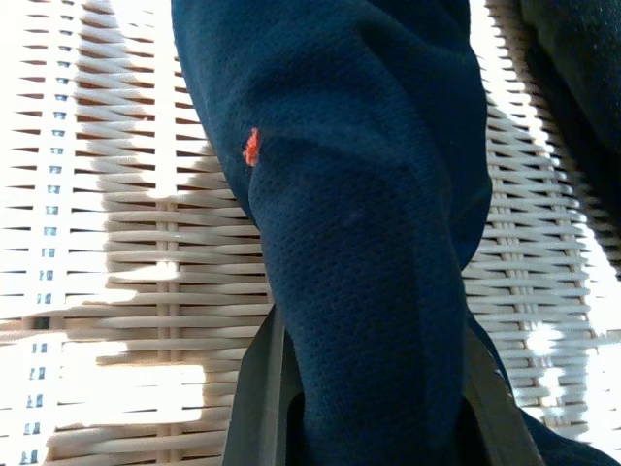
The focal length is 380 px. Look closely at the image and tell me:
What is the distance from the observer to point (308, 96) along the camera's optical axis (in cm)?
6.9

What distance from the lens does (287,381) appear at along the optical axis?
0.072 m

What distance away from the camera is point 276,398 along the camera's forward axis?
6.9 cm

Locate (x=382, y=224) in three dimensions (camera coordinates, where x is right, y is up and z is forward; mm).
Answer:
(12, 2, 63)

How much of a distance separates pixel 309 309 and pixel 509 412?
42 millimetres

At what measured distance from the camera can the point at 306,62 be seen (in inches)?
2.70

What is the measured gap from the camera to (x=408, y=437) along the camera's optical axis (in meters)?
0.064

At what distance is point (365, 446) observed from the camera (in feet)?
0.210

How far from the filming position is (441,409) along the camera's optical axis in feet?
0.214

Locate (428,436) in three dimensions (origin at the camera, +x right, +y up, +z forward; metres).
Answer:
(0.020, -0.034, 0.064)

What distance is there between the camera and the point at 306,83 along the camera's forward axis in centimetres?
6.9

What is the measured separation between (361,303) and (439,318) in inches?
0.56

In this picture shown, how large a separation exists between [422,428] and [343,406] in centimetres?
1.4

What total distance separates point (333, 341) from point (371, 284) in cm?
1.1

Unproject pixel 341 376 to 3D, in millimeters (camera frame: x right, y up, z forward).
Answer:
(5, -23, 64)

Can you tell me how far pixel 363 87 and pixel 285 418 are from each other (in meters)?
0.061

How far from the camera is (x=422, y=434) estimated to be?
0.064m
